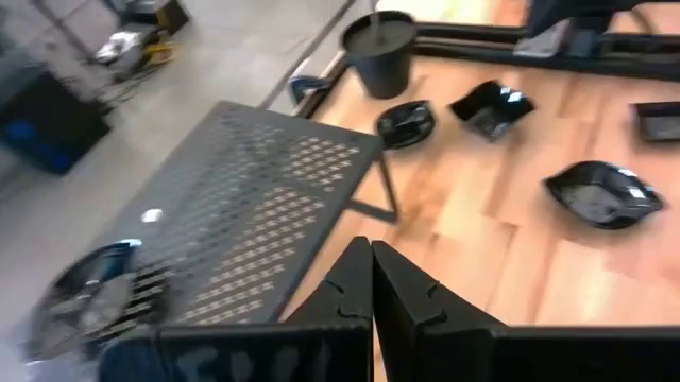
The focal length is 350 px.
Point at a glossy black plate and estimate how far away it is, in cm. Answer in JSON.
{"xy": [598, 189], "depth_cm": 37.9}
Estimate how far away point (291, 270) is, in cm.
27.3
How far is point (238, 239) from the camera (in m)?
0.304
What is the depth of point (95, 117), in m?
2.276
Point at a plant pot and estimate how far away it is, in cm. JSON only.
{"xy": [378, 56], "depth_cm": 50.1}
